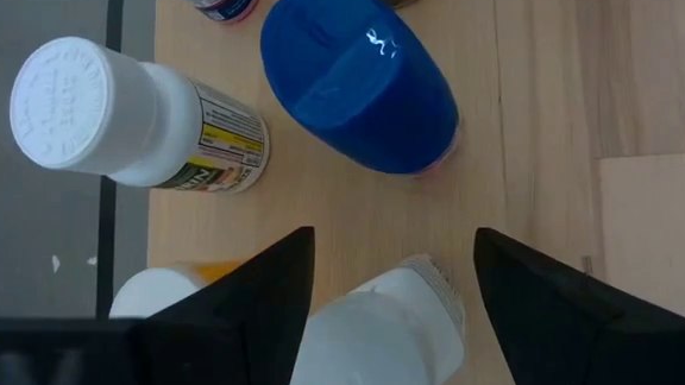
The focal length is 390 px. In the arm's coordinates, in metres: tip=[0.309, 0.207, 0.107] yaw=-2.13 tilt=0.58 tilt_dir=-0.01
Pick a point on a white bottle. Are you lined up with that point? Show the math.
White bottle: pixel (383, 332)
Going straight down, the gripper lands at: (441, 242)
Gap right in the image ≈ -0.003 m
Gap up in the image ≈ -0.022 m
Image right, in the arm's axes = (cos(yaw), sin(yaw)) = (cos(-2.13), sin(-2.13)) = (-0.531, -0.848)
Image up, in the arm's axes = (-sin(yaw), cos(yaw)) = (0.848, -0.531)
Move = gap right · image right + gap up · image up = -0.003 · (-0.531, -0.848) + (-0.022) · (0.848, -0.531) = (-0.017, 0.014) m
New position = tip + move = (0.309, 0.207) + (-0.017, 0.014) = (0.292, 0.221) m
Distance to move = √((-0.017)² + 0.014²) = 0.022 m
Lined up (within 0.02 m)? 0.022 ≥ 0.02, so no
